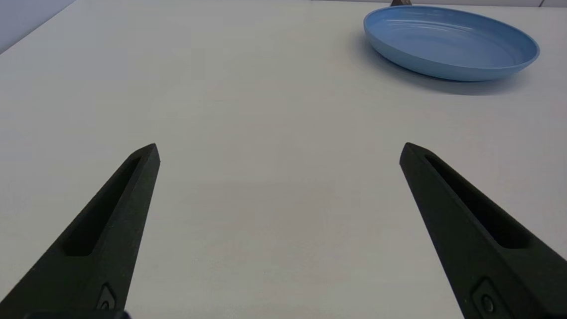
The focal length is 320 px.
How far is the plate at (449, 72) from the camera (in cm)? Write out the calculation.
Real span ≈ 18.8 cm
Edge pixels: (364, 18), (525, 67)
Span in pixels = √((525 − 364)² + (67 − 18)²) = 168 px
Depth = focal length × real span / span in pixels = 320 × 18.8 / 168 = 35.8 cm
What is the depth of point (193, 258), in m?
0.185
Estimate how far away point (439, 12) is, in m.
0.453
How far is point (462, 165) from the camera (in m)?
0.250
